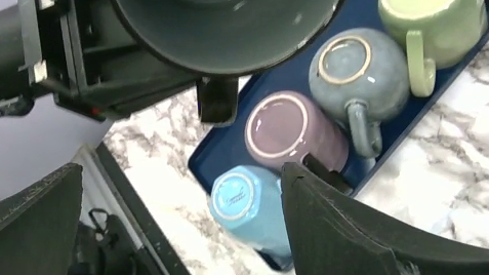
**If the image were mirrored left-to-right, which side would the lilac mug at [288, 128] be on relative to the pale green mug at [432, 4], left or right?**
right

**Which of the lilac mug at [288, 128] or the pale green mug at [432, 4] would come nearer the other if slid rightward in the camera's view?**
the lilac mug

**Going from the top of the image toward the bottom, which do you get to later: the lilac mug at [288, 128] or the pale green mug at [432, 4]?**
the lilac mug

